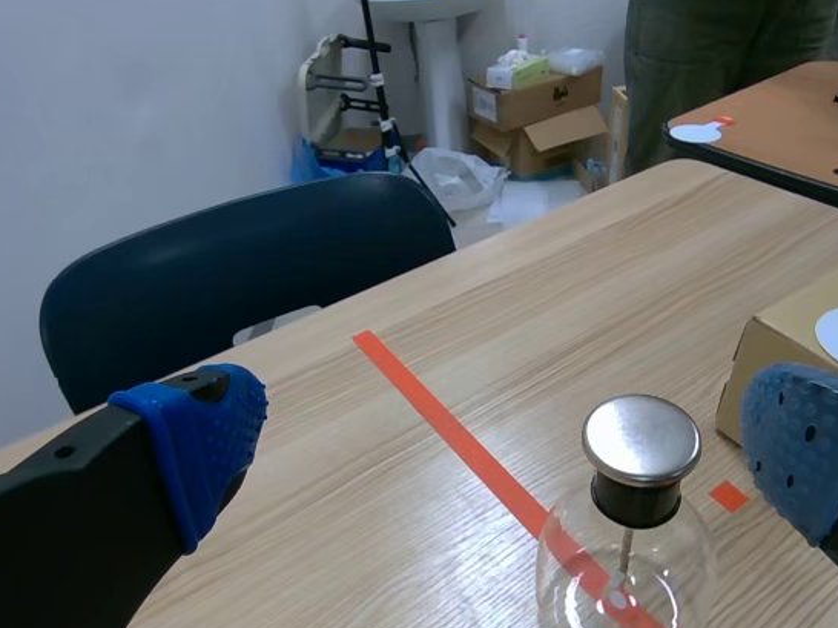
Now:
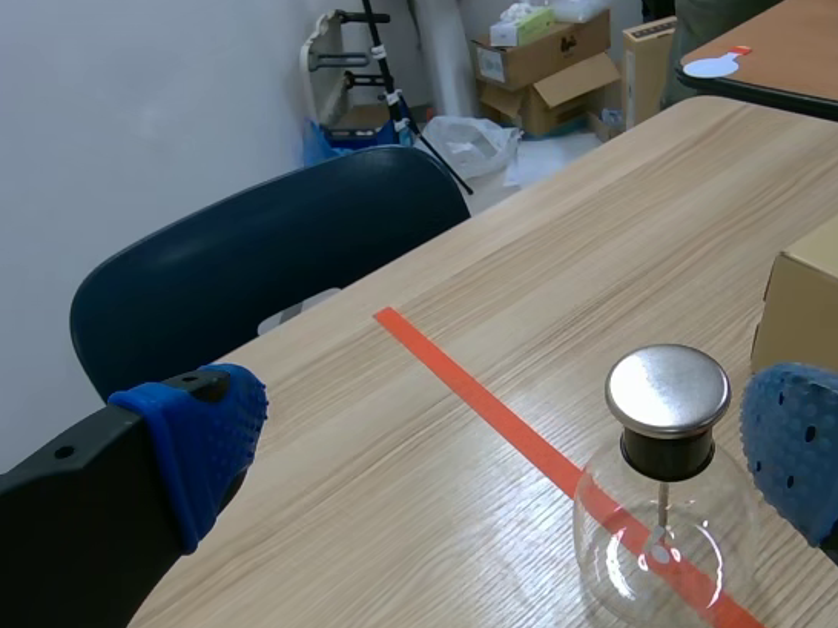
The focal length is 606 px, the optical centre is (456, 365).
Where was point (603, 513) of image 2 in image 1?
[566, 555]
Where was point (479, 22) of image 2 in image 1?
[477, 62]
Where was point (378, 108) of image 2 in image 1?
[370, 133]
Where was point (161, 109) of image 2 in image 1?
[155, 110]
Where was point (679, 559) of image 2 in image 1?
[635, 606]
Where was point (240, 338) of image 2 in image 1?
[214, 347]
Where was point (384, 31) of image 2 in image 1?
[384, 60]
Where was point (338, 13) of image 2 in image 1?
[340, 37]
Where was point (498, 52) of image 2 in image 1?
[492, 93]
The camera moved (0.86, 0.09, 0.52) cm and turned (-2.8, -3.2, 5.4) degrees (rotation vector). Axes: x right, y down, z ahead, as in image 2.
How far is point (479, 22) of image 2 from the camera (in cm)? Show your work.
In image 1: (477, 62)
Lens distortion: small
Without the rotation = (477, 62) rotated by (2.8, 3.2, -5.4) degrees = (481, 21)
Disparity in x = 481 - 479 = 2 px, too small to triangulate
Estimated depth: about 222.8 cm
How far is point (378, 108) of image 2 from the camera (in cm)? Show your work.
In image 1: (370, 133)
Lens distortion: small
Without the rotation = (370, 133) rotated by (2.8, 3.2, -5.4) degrees = (380, 108)
Disparity in x = 380 - 378 = 2 px, too small to triangulate
Estimated depth: about 217.4 cm
